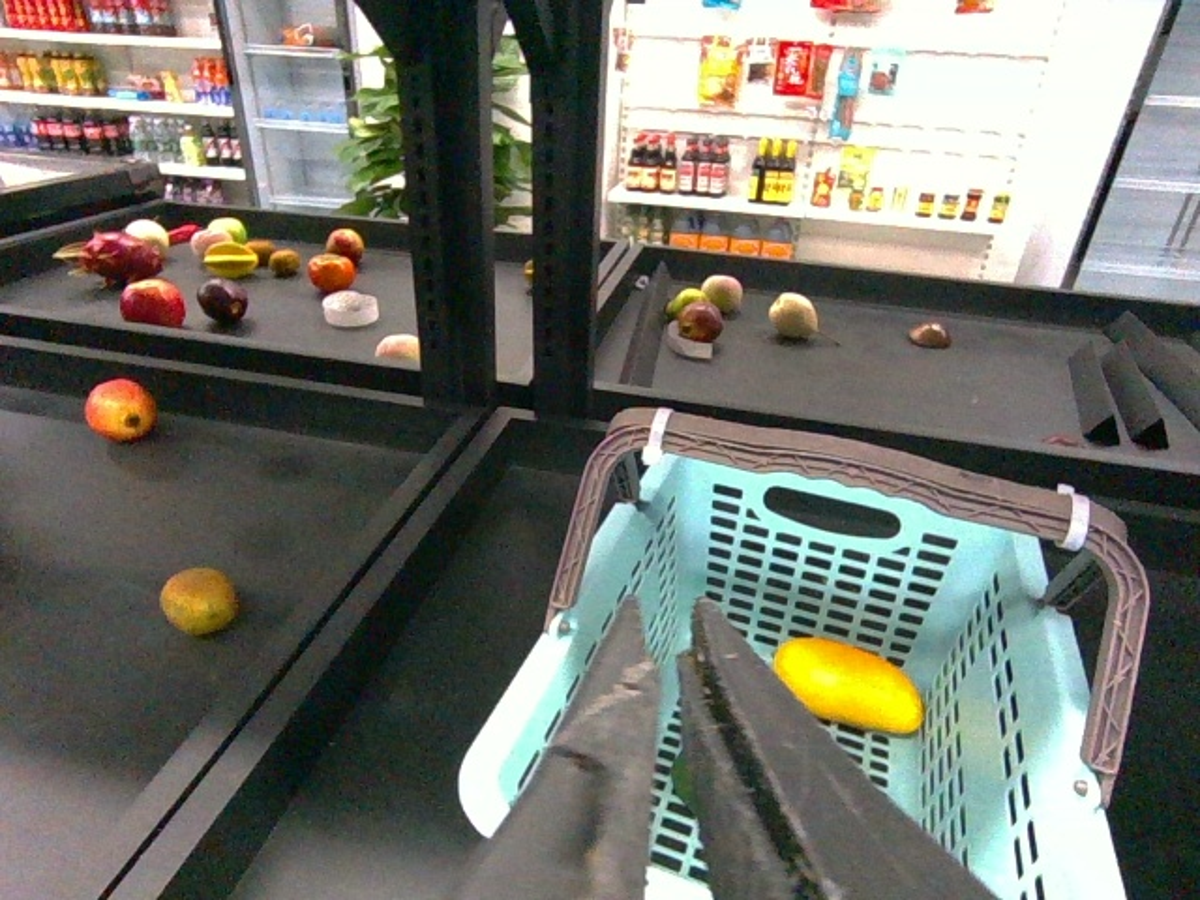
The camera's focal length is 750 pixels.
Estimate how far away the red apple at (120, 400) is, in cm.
100.4
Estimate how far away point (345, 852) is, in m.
0.513
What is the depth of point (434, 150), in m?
0.799
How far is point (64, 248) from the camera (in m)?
1.558
